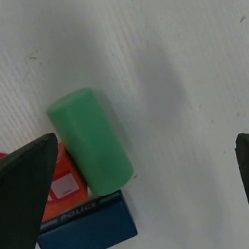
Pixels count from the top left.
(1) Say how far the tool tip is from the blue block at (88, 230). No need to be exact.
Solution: About 4 in straight-line.
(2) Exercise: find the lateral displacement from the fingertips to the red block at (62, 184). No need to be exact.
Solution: 2 in left or so.
